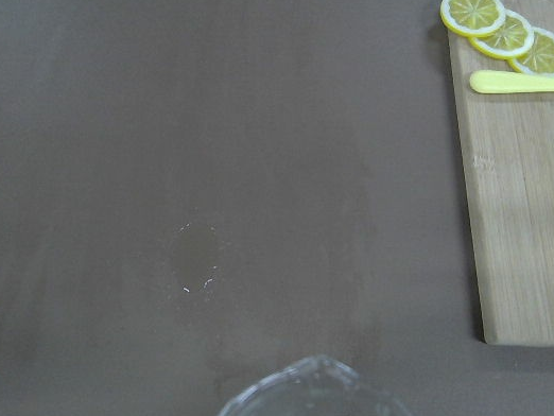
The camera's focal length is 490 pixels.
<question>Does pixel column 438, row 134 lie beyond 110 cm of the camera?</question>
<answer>No.</answer>
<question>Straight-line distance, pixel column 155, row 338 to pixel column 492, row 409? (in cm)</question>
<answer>Close to 24.8 cm.</answer>
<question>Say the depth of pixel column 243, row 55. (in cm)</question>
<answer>Roughly 45.0 cm from the viewpoint.</answer>
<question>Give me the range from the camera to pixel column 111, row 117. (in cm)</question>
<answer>41.8 cm.</answer>
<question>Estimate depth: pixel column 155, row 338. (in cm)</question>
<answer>Maybe 35.4 cm.</answer>
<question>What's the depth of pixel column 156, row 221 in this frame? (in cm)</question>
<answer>I'd say 38.7 cm.</answer>
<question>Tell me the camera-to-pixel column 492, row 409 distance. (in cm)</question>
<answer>The camera is 35.5 cm from pixel column 492, row 409.</answer>
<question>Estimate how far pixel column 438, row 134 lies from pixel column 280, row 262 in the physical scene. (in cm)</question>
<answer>I get 18.3 cm.</answer>
